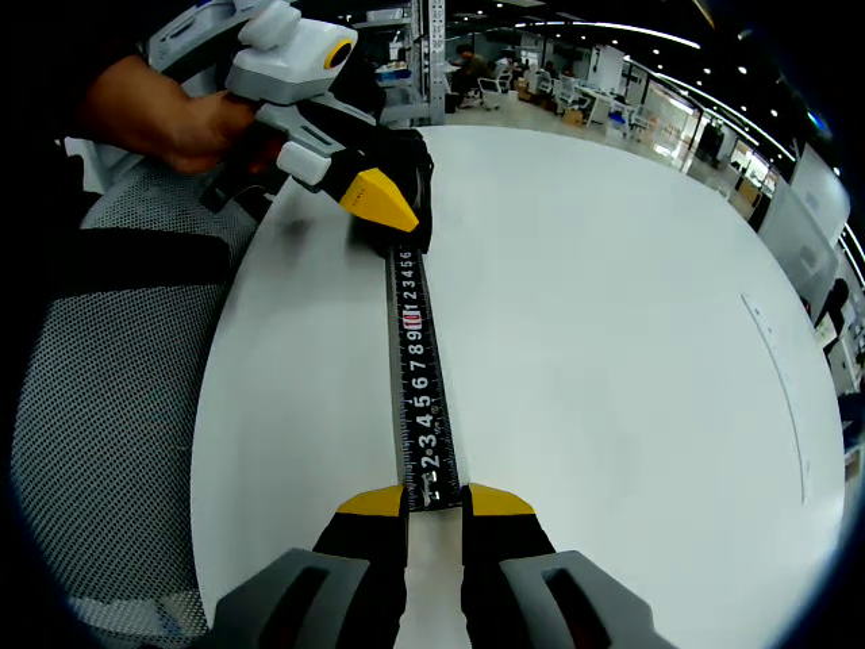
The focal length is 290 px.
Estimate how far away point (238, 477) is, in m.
0.124
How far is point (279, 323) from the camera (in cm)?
17.8
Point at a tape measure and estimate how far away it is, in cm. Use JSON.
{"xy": [430, 476], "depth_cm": 10.8}
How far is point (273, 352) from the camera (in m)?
0.167
